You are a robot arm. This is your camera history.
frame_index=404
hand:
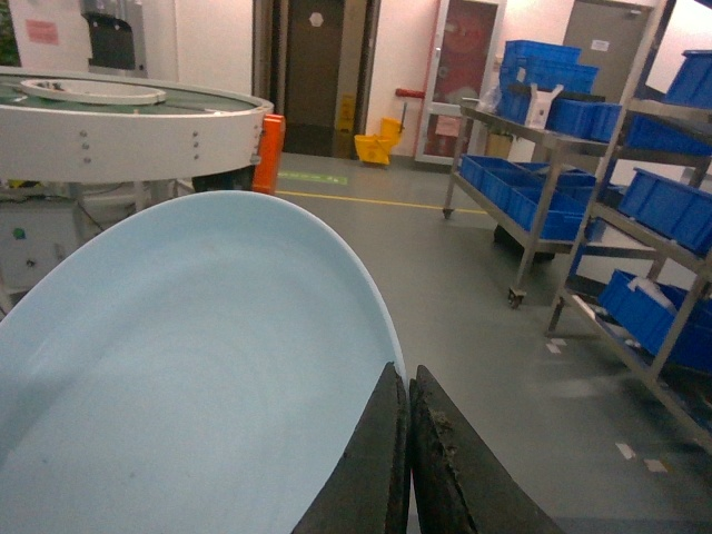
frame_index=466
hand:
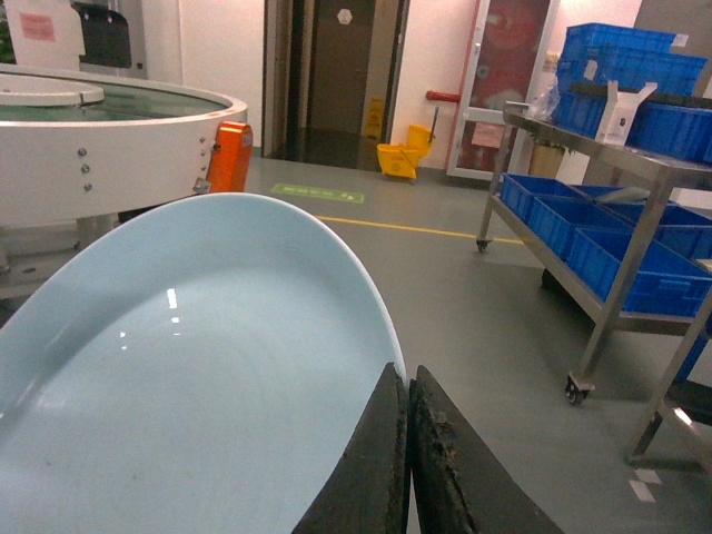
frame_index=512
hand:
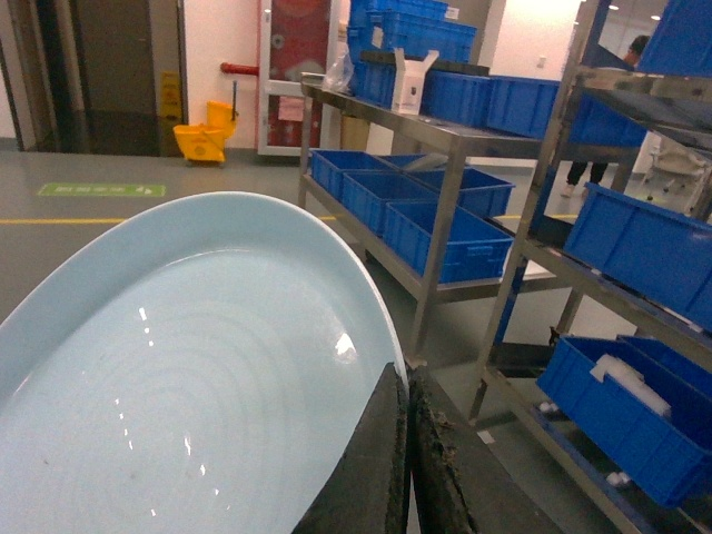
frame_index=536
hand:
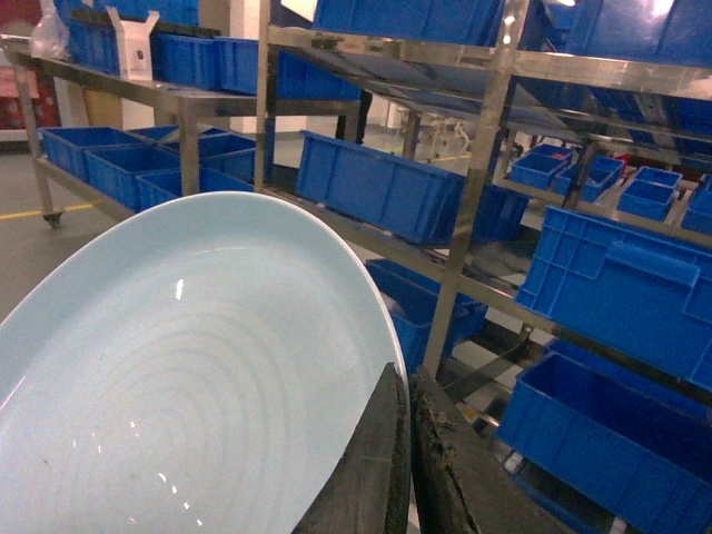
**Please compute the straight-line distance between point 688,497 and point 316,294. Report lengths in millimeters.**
Approx. 1071 millimeters.

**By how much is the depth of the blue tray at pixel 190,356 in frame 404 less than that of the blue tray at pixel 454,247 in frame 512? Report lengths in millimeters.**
1357 millimeters.

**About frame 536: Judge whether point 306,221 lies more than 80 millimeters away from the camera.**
Yes.

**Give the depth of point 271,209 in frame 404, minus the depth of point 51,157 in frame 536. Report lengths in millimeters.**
-2135 millimeters.

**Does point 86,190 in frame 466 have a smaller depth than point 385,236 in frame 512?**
Yes.

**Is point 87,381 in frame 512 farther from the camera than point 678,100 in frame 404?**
No.

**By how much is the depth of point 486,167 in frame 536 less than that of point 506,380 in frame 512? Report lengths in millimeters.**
491 millimeters.

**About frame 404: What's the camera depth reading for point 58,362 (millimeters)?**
Approx. 167 millimeters.

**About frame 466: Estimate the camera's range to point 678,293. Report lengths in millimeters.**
Approx. 1548 millimeters.

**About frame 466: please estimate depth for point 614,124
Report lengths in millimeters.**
Approx. 1858 millimeters.

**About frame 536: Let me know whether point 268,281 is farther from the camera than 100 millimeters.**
Yes.

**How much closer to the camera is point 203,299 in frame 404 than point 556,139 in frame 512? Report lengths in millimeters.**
906 millimeters.

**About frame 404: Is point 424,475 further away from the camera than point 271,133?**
No.

